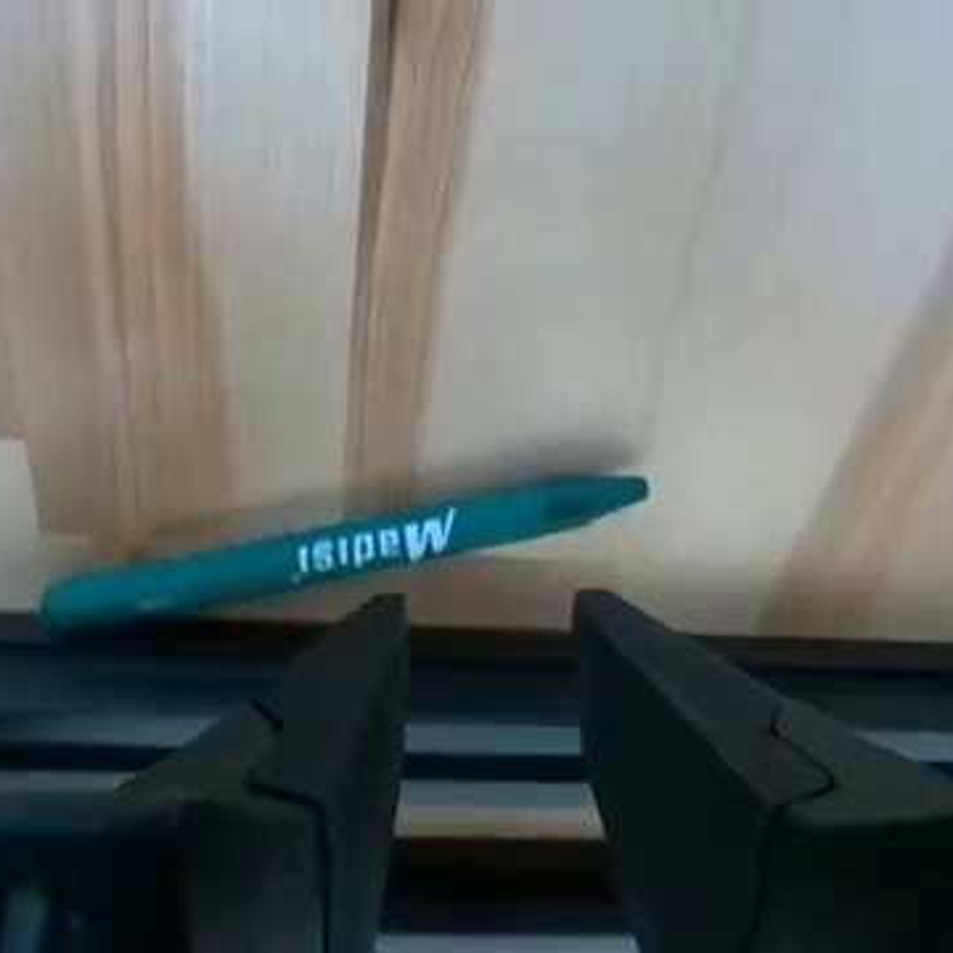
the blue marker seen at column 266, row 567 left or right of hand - Left.
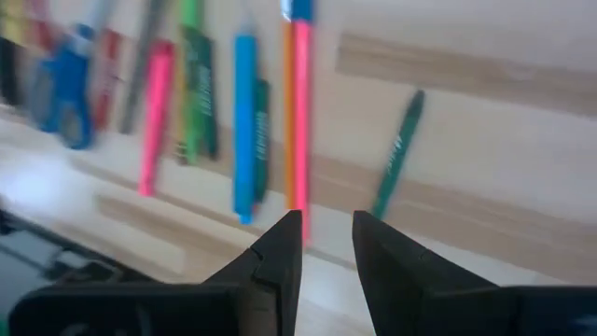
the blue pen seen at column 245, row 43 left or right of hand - Left.
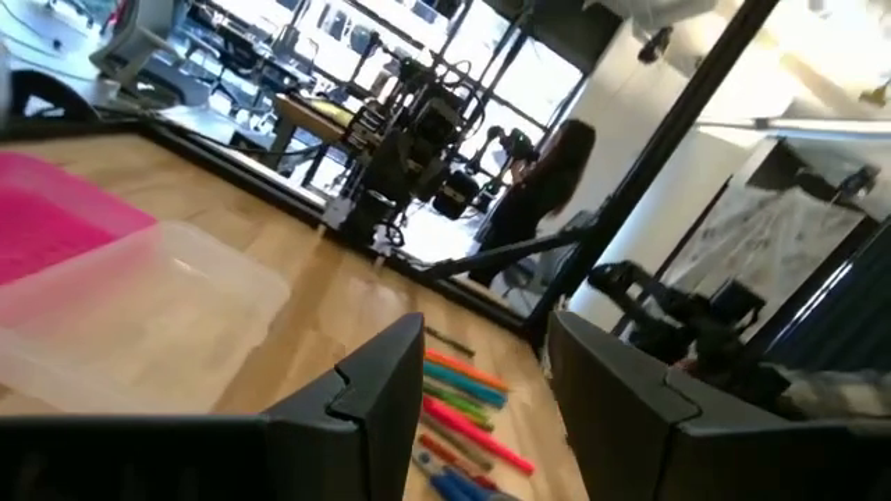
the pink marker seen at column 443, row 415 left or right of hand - Left.
